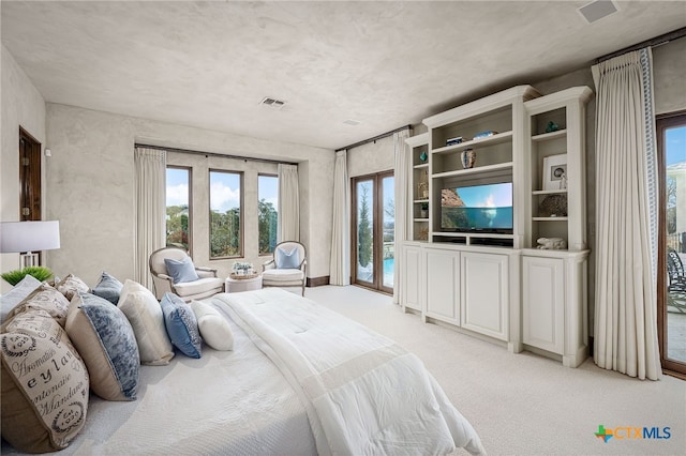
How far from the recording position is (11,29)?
2.38 meters

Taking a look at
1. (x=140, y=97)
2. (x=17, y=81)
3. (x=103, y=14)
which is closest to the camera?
(x=103, y=14)

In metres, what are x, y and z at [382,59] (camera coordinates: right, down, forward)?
(0.35, -1.53, 2.82)

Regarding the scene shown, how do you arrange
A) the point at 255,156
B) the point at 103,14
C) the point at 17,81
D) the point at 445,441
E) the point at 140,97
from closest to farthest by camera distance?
the point at 445,441
the point at 103,14
the point at 17,81
the point at 140,97
the point at 255,156

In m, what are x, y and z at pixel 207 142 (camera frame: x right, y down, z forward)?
(-2.16, -1.36, 4.97)

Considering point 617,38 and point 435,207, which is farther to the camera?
point 435,207

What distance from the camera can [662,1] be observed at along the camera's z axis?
210 cm

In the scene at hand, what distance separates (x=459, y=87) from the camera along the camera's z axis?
345 centimetres

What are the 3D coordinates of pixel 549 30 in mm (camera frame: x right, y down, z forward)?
(1591, -1525, 2400)

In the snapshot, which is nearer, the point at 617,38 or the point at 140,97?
the point at 617,38

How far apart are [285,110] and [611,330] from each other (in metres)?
4.18

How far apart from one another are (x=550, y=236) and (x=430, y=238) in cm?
131

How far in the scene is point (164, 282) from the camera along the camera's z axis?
169 inches

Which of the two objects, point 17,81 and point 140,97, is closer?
point 17,81

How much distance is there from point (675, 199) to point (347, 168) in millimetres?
4596

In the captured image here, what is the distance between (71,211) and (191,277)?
166 centimetres

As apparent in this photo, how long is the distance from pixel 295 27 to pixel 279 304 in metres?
2.12

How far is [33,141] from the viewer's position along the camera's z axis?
3404 mm

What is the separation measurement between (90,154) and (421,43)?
427cm

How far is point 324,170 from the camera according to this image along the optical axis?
629cm

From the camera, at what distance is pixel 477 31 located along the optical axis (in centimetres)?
241

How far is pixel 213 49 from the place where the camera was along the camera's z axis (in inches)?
104

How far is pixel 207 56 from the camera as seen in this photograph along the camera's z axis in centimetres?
275
